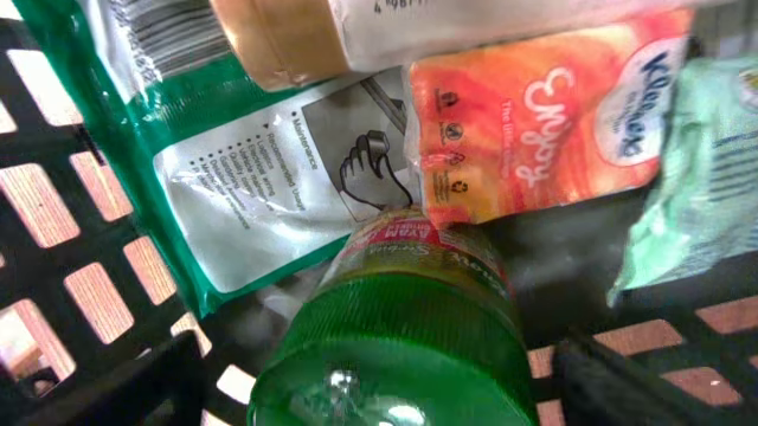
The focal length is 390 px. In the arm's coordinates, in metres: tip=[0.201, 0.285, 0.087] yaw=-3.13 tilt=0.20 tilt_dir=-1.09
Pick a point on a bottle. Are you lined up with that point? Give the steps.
Bottle: at (392, 343)
Spot straight below the gripper: (376, 350)
Error right in the picture ≈ 0.005 m
Error up in the picture ≈ 0.015 m
Picture right, in the arm's axes = (cos(yaw), sin(yaw)) = (cos(-3.13), sin(-3.13)) = (-1.000, -0.012)
Picture up, in the arm's axes = (-sin(yaw), cos(yaw)) = (0.012, -1.000)
Move = error right · picture right + error up · picture up = 0.005 · (-1.000, -0.012) + 0.015 · (0.012, -1.000) = (-0.005, -0.015) m
Goal = tip + move = (0.201, 0.285) + (-0.005, -0.015) = (0.196, 0.270) m
Length of the move = √((-0.005)² + (-0.015)²) = 0.016 m
Lined up (within 0.02 m)? 0.016 < 0.02, so yes
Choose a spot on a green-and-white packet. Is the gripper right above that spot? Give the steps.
Green-and-white packet: at (237, 202)
Spot straight below the gripper: (376, 350)
Error right in the picture ≈ -0.058 m
Error up in the picture ≈ 0.023 m
Picture right, in the arm's axes = (cos(yaw), sin(yaw)) = (cos(-3.13), sin(-3.13)) = (-1.000, -0.012)
Picture up, in the arm's axes = (-sin(yaw), cos(yaw)) = (0.012, -1.000)
Move = error right · picture right + error up · picture up = -0.058 · (-1.000, -0.012) + 0.023 · (0.012, -1.000) = (0.058, -0.022) m
Goal = tip + move = (0.201, 0.285) + (0.058, -0.022) = (0.259, 0.263) m
Length of the move = √(0.058² + (-0.022)²) = 0.062 m
Lined up (within 0.02 m)? 0.062 ≥ 0.02, so no
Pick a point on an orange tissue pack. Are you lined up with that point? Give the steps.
Orange tissue pack: at (544, 118)
Spot straight below the gripper: (376, 350)
Error right in the picture ≈ 0.042 m
Error up in the picture ≈ 0.056 m
Picture right, in the arm's axes = (cos(yaw), sin(yaw)) = (cos(-3.13), sin(-3.13)) = (-1.000, -0.012)
Picture up, in the arm's axes = (-sin(yaw), cos(yaw)) = (0.012, -1.000)
Move = error right · picture right + error up · picture up = 0.042 · (-1.000, -0.012) + 0.056 · (0.012, -1.000) = (-0.041, -0.057) m
Goal = tip + move = (0.201, 0.285) + (-0.041, -0.057) = (0.160, 0.228) m
Length of the move = √((-0.041)² + (-0.057)²) = 0.070 m
Lined up (within 0.02 m)? 0.070 ≥ 0.02, so no
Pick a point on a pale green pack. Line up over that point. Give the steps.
Pale green pack: at (699, 178)
Spot straight below the gripper: (376, 350)
Error right in the picture ≈ 0.083 m
Error up in the picture ≈ 0.041 m
Picture right, in the arm's axes = (cos(yaw), sin(yaw)) = (cos(-3.13), sin(-3.13)) = (-1.000, -0.012)
Picture up, in the arm's axes = (-sin(yaw), cos(yaw)) = (0.012, -1.000)
Move = error right · picture right + error up · picture up = 0.083 · (-1.000, -0.012) + 0.041 · (0.012, -1.000) = (-0.083, -0.042) m
Goal = tip + move = (0.201, 0.285) + (-0.083, -0.042) = (0.118, 0.243) m
Length of the move = √((-0.083)² + (-0.042)²) = 0.093 m
Lined up before the move (within 0.02 m)? 0.093 ≥ 0.02, so no
